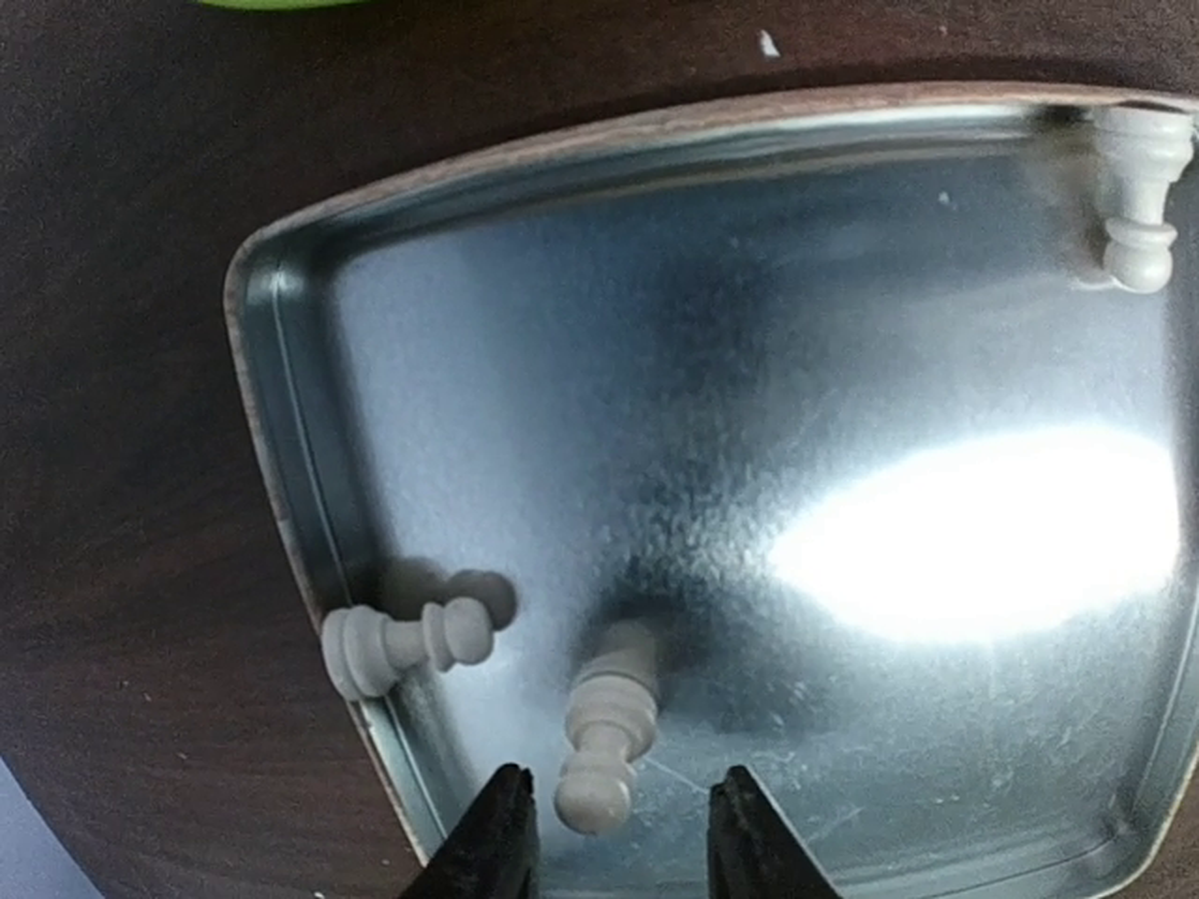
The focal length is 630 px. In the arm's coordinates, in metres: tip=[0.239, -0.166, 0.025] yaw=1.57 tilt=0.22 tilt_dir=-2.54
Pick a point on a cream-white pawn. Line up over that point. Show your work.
Cream-white pawn: pixel (613, 707)
Going straight down, the gripper lands at: (623, 794)
Gap right in the picture: about -0.003 m
Gap up in the picture: about 0.011 m
Picture right, in the arm's axes = (cos(yaw), sin(yaw)) = (cos(1.57), sin(1.57)) = (0.001, 1.000)
Picture up, in the arm's axes = (-sin(yaw), cos(yaw)) = (-1.000, 0.001)
Move = gap right * picture right + gap up * picture up = -0.003 * (0.001, 1.000) + 0.011 * (-1.000, 0.001) = (-0.011, -0.003) m
New position = tip + move = (0.239, -0.166) + (-0.011, -0.003) = (0.228, -0.169) m
Distance to move = sqrt((-0.011)^2 + (-0.003)^2) = 0.011 m
Already lined up (within 0.02 m)? 0.011 < 0.02, so yes
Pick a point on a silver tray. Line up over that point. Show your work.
Silver tray: pixel (784, 375)
Going straight down, the gripper lands at: (623, 794)
Gap right in the picture: about 0.021 m
Gap up in the picture: about 0.066 m
Picture right, in the arm's axes = (cos(yaw), sin(yaw)) = (cos(1.57), sin(1.57)) = (0.001, 1.000)
Picture up, in the arm's axes = (-sin(yaw), cos(yaw)) = (-1.000, 0.001)
Move = gap right * picture right + gap up * picture up = 0.021 * (0.001, 1.000) + 0.066 * (-1.000, 0.001) = (-0.066, 0.021) m
New position = tip + move = (0.239, -0.166) + (-0.066, 0.021) = (0.173, -0.145) m
Distance to move = sqrt((-0.066)^2 + 0.021^2) = 0.069 m
Already lined up (within 0.02 m)? 0.069 >= 0.02, so no
